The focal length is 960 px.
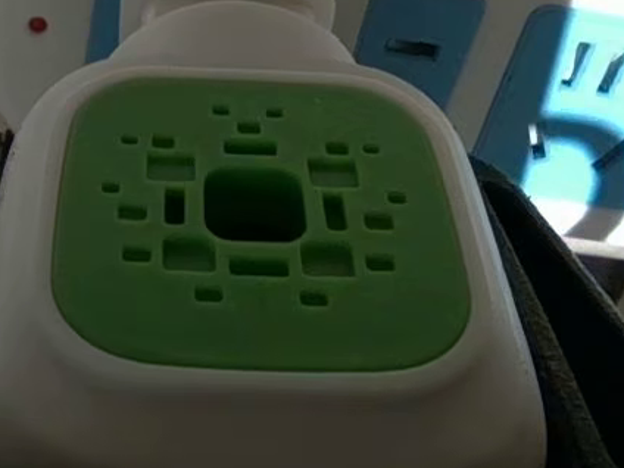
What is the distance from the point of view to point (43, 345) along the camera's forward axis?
0.08m

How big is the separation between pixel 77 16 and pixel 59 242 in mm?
75

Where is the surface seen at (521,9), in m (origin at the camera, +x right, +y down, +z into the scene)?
(0.032, -0.036, 0.159)

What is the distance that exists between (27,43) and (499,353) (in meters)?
0.10

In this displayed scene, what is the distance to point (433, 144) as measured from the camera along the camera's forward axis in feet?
0.32

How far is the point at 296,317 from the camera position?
0.08m

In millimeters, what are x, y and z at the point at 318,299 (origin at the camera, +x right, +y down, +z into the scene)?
(0, 6, 83)

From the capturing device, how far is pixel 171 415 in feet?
0.25

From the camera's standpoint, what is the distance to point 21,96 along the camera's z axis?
0.15m

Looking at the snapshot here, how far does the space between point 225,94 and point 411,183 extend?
0.02 metres

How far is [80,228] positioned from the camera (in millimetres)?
83

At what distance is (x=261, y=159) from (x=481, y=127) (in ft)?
0.28

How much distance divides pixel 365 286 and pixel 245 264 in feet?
0.03

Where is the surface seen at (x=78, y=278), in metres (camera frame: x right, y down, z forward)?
(-0.020, 0.004, 0.080)

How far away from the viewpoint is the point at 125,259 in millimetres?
83

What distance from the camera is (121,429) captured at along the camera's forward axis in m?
0.07

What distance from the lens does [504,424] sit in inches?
3.23

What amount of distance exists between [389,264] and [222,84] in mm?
25
